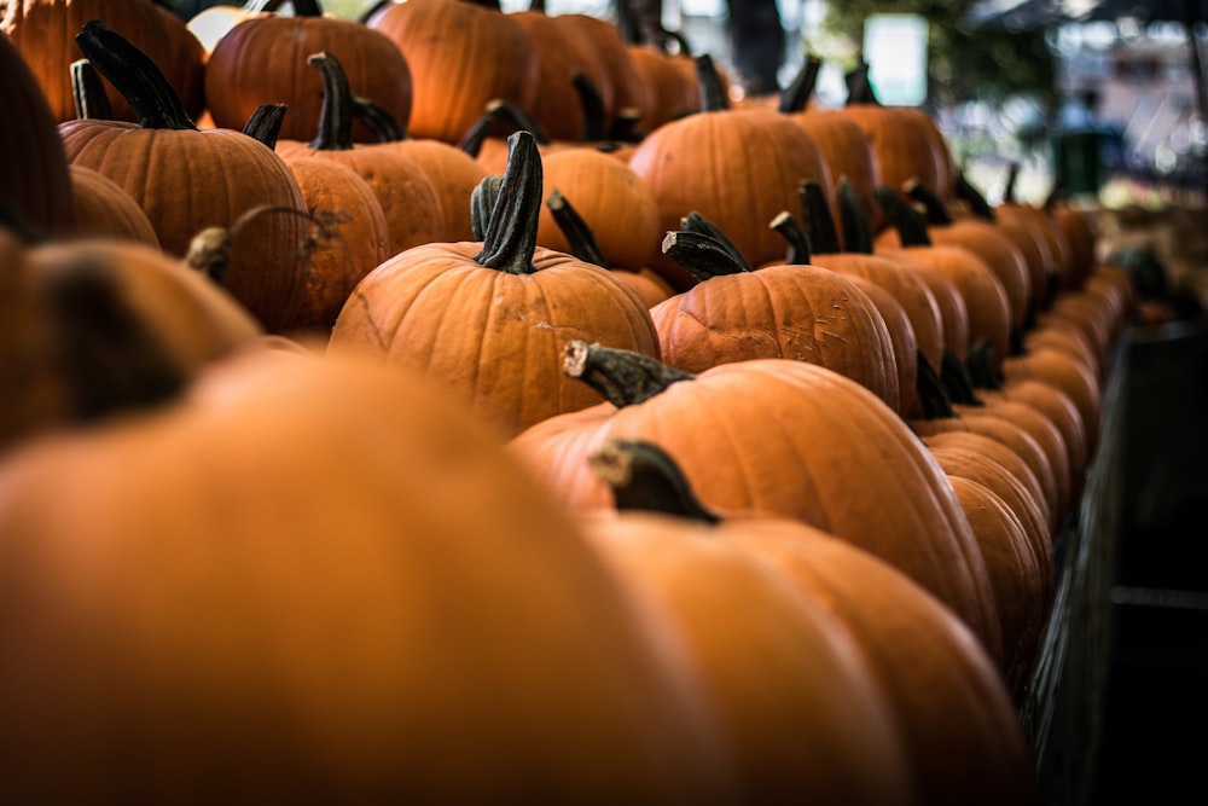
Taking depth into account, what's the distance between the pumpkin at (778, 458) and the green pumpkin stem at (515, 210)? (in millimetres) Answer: Around 378 mm.
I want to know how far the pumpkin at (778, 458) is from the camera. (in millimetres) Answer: Around 1057 mm.
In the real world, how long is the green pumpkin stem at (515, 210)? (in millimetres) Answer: Around 107 mm.
